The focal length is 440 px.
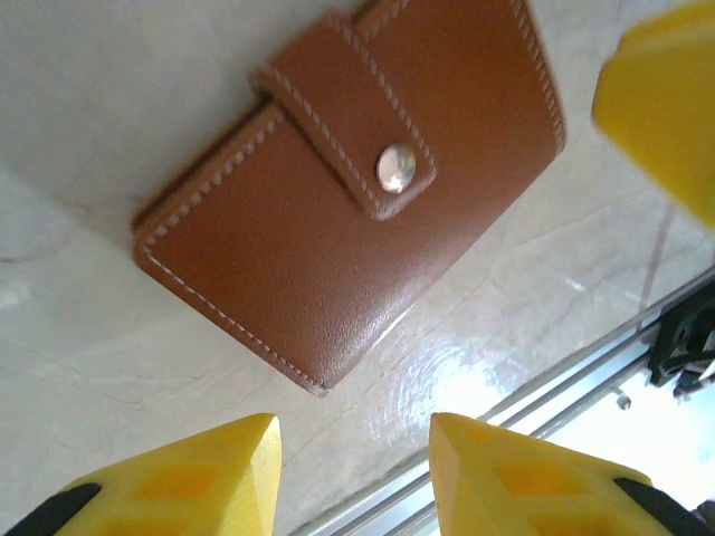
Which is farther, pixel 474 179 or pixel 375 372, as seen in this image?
pixel 375 372

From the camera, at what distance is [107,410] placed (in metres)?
0.12

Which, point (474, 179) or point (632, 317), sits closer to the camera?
point (474, 179)

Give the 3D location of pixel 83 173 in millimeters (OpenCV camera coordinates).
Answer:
(-55, -20, 89)

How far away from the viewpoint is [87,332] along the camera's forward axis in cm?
10.4

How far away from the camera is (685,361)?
1.060 feet

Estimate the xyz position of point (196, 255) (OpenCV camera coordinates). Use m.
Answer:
(-0.031, -0.003, 0.089)

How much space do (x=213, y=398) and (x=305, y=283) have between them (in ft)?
0.18

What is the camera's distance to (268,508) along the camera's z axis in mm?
80

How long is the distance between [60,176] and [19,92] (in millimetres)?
16

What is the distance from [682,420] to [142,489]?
52.3cm

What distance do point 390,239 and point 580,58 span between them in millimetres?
104

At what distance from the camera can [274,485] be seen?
8.6 cm

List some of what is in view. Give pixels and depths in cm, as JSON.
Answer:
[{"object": "card holder", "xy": [358, 190], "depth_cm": 9.5}]

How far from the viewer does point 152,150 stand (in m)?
0.09

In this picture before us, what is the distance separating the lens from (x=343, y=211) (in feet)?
0.33

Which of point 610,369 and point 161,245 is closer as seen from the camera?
point 161,245

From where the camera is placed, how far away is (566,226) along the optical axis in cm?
18.9
